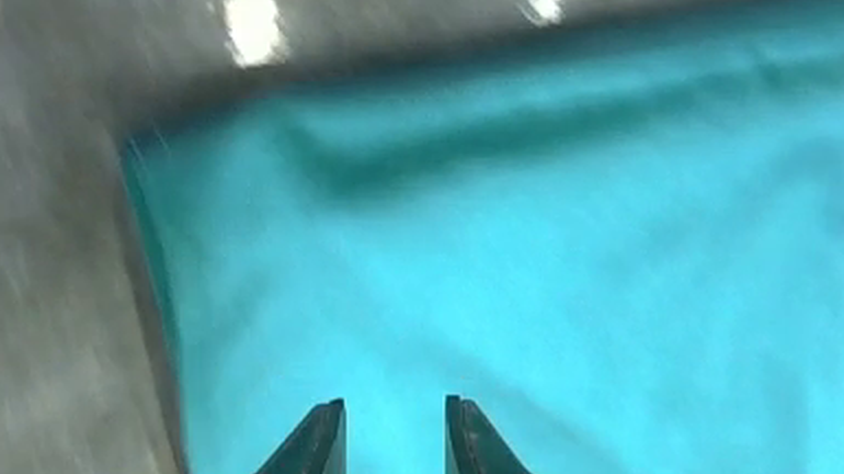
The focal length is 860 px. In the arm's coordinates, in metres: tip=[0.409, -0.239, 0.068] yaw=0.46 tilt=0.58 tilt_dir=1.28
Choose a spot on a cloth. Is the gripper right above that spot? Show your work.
Cloth: pixel (748, 264)
Going straight down, the gripper lands at: (289, 288)
Error right in the picture: about 0.145 m
Error up in the picture: about -0.021 m, ignoring height (the point only appears above the landing spot because of the viewpoint)
Picture right, in the arm's axes = (cos(yaw), sin(yaw)) = (cos(0.46), sin(0.46)) = (0.896, 0.444)
Picture up, in the arm's axes = (-sin(yaw), cos(yaw)) = (-0.444, 0.896)
Move = error right * picture right + error up * picture up = 0.145 * (0.896, 0.444) + (-0.021) * (-0.444, 0.896) = (0.139, 0.046) m
Goal = tip + move = (0.409, -0.239) + (0.139, 0.046) = (0.548, -0.193) m
Length of the move = sqrt(0.139^2 + 0.046^2) = 0.146 m
Lined up (within 0.02 m)? 0.146 >= 0.02, so no
